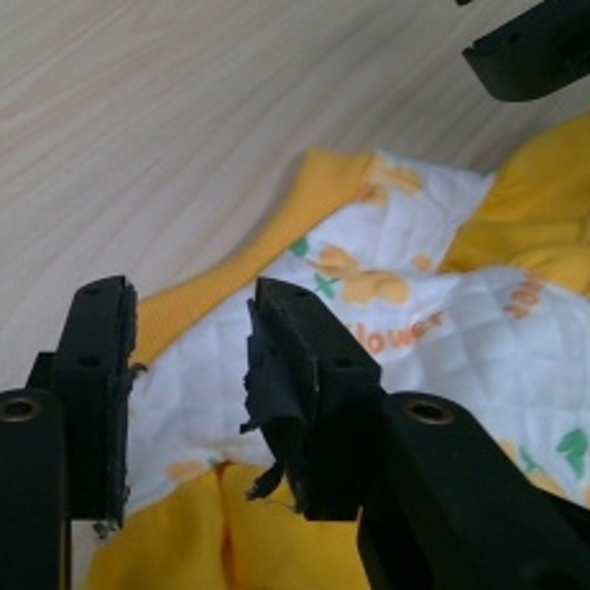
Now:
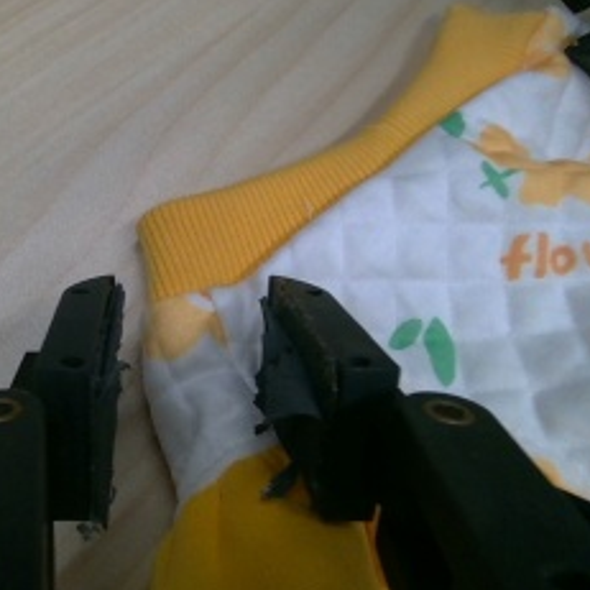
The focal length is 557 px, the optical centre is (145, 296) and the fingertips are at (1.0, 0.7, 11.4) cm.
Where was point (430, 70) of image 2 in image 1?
[289, 202]
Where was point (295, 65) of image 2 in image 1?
[191, 200]
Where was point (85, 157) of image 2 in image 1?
[32, 282]
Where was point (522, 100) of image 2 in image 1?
[352, 224]
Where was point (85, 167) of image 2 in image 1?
[32, 290]
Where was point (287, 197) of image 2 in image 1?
[180, 305]
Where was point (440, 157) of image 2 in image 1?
[287, 271]
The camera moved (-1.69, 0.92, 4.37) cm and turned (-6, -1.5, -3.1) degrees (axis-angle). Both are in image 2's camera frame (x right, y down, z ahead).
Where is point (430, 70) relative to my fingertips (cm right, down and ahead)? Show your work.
In image 1: (289, 202)
Lens distortion: small
Corrected for the turn = (289, 202) rotated by (6, 1.5, 3.1) degrees = (315, 148)
Parallax in x = 315 - 430 = -115 px
Pixels from centre = 315 - 145 = 170 px
Depth = (focal length * move right - pixels from centre * move ahead) / parallax = (557 * (-1.69) - 170 * 4.37) / (-115) = (-941.33 - 742.9) / (-115) = -1684.23 / (-115) = 14.6 cm
Right of the camera = (x - centre x) * depth / focal length = (430 - 145) * 14.6 / 557 = 7.5 cm
Down from the camera = (y - centre y) * depth / focal length = (70 - 296) * 14.6 / 557 = -5.9 cm
Offset = (right, down, depth) - fingertips = (7.5, -5.9, 14.6) - (1.0, 0.7, 11.4) = (6.5, -6.6, 3.2) cm
Between the fingers? no
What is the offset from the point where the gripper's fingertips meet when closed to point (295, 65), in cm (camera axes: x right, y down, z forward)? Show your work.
In image 1: (191, 200)
Lens distortion: small
Corrected for the turn = (191, 200) rotated by (6, 1.5, 3.1) degrees = (214, 141)
Parallax in x = 214 - 295 = -81 px
Pixels from centre = 214 - 145 = 69 px
Depth = (focal length * move right - pixels from centre * move ahead) / parallax = (557 * (-1.69) - 69 * 4.37) / (-81) = (-941.33 - 301.53) / (-81) = -1242.86 / (-81) = 15.3 cm
Right of the camera = (x - centre x) * depth / focal length = (295 - 145) * 15.3 / 557 = 4.1 cm
Down from the camera = (y - centre y) * depth / focal length = (65 - 296) * 15.3 / 557 = -6.3 cm
Offset = (right, down, depth) - fingertips = (4.1, -6.3, 15.3) - (1.0, 0.7, 11.4) = (3.1, -7.0, 3.9) cm
Between the fingers? no
